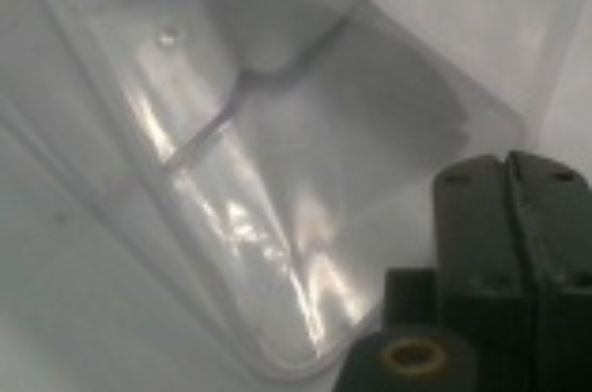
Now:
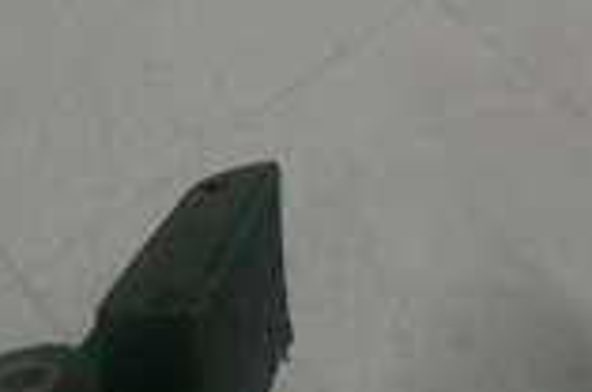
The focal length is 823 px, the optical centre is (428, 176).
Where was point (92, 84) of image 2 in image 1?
out of view
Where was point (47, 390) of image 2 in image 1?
on the gripper
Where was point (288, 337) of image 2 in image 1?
out of view
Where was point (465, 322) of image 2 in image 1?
out of view
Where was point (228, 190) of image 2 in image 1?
on the gripper
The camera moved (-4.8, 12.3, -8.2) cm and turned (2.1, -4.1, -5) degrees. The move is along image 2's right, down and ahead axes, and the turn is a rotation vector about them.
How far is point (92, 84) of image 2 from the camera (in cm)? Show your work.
Match in image 1: out of view, so can't triangulate
Depth ≈ 15.7 cm
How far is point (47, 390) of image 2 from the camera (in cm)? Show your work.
Match in image 1: it moves with the camera, so can't triangulate
Depth ≈ 6.5 cm
